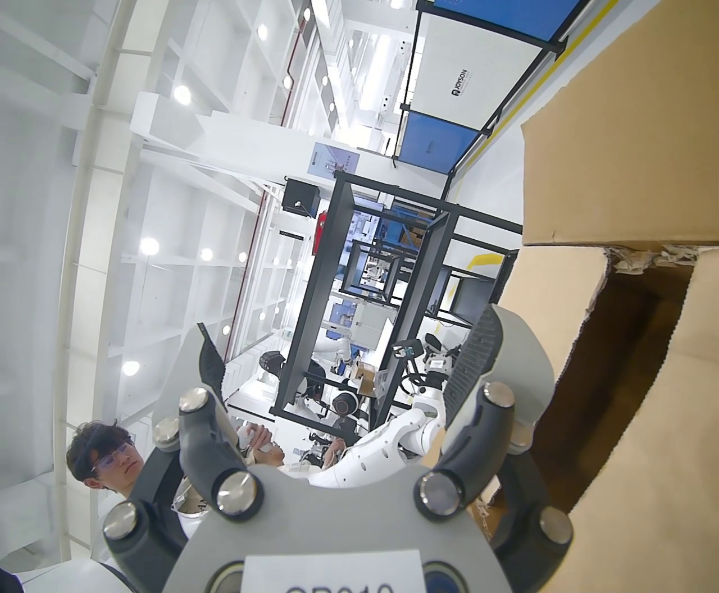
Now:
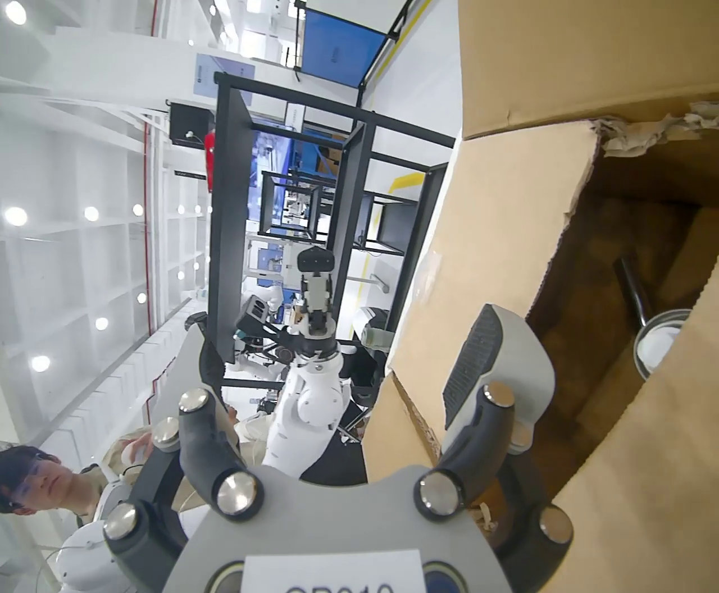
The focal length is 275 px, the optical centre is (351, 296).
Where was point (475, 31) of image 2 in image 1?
[533, 174]
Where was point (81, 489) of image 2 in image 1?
hidden
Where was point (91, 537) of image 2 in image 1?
hidden
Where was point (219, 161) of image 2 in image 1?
[326, 234]
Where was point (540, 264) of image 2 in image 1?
[567, 344]
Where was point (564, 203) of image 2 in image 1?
[585, 302]
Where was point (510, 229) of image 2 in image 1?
[550, 316]
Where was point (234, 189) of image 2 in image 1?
[331, 253]
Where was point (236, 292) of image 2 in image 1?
[312, 340]
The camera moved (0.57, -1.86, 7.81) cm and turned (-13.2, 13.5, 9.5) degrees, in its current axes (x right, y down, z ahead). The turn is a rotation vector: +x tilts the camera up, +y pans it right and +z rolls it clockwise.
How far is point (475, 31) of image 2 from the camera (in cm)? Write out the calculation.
In image 1: (533, 174)
Lens distortion: too large to triangulate
Depth ≈ 16.7 cm
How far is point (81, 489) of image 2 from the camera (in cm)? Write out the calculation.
In image 1: hidden, so can't triangulate
Depth ≈ 72.6 cm
